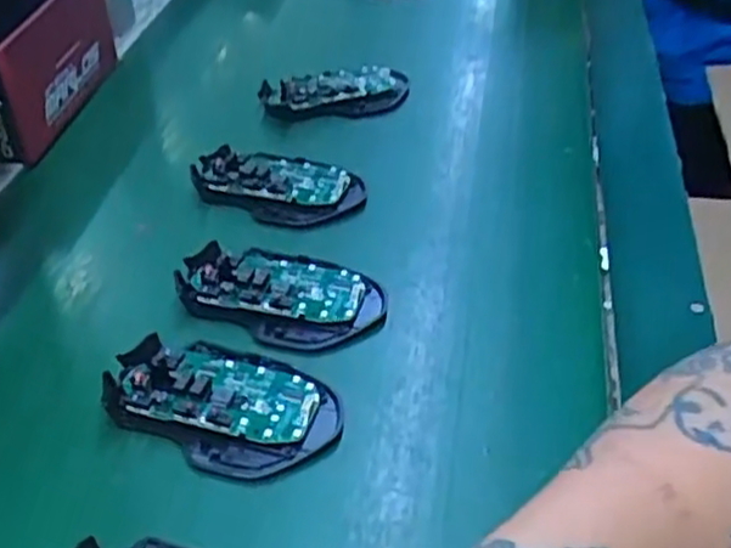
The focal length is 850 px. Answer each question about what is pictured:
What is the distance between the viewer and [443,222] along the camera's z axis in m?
0.540

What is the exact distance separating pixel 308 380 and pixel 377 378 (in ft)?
0.118

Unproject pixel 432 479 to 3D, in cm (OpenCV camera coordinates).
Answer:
(3.0, 9.2, 38.3)

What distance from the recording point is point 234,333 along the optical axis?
452mm

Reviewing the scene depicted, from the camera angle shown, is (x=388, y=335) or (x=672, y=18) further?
(x=672, y=18)

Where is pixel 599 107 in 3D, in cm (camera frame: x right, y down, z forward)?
(17.3, -12.4, 66.4)

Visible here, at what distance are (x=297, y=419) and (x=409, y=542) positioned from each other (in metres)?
0.079

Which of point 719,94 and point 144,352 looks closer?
point 144,352

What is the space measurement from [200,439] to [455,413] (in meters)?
0.123

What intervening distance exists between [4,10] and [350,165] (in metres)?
0.344

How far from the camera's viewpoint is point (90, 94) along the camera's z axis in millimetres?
696

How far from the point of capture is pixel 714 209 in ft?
2.574

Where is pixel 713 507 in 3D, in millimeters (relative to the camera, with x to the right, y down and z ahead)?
(112, 76, 286)

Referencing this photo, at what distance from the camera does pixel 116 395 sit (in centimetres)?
40.6

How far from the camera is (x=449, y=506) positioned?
37.3cm

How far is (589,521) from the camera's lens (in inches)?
10.97

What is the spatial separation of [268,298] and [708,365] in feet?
0.732

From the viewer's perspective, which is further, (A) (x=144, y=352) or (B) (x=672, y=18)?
(B) (x=672, y=18)

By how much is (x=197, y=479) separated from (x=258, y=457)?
3.0 cm

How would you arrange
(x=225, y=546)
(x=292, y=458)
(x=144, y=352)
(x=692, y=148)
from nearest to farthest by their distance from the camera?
(x=225, y=546) < (x=292, y=458) < (x=144, y=352) < (x=692, y=148)

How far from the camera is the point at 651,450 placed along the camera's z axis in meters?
0.302

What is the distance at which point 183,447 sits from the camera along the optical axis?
393mm

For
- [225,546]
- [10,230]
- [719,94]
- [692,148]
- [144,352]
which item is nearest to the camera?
[225,546]
